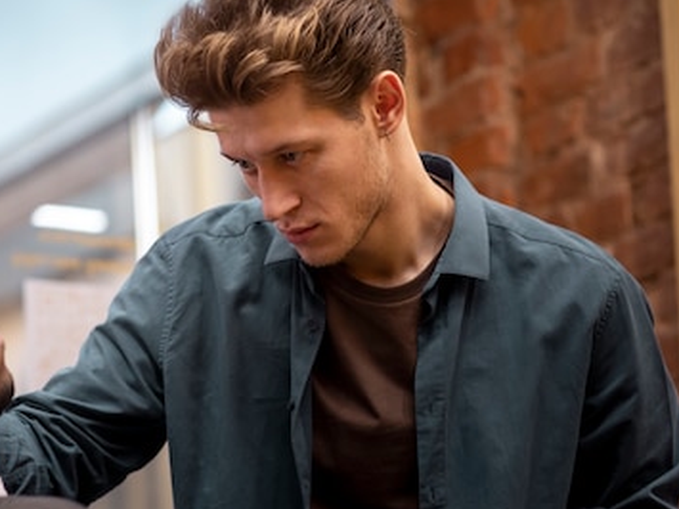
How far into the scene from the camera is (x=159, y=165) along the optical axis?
2.77 metres

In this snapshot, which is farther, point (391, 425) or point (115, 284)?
point (115, 284)

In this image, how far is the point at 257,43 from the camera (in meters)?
1.61

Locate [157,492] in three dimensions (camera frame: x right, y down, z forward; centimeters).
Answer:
(-32, 42, 266)

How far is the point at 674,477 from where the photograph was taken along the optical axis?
5.58 ft

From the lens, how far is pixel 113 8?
2767mm

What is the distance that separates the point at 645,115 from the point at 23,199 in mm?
1116

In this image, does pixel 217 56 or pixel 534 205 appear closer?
pixel 217 56

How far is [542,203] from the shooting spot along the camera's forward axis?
2.95 m

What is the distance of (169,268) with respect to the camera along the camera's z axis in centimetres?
176

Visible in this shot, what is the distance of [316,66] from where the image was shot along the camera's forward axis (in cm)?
162

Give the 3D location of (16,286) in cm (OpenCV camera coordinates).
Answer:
(-55, 5, 255)

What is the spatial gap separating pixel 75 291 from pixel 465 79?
94 cm

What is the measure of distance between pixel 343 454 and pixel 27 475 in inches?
13.6

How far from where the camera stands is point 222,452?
1.68 meters

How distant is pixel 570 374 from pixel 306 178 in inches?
14.4

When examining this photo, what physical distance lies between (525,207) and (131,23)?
84 centimetres

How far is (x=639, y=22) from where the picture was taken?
9.16 feet

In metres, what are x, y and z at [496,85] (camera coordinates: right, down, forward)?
(0.31, -0.33, 3.02)

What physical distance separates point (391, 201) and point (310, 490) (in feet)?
1.11
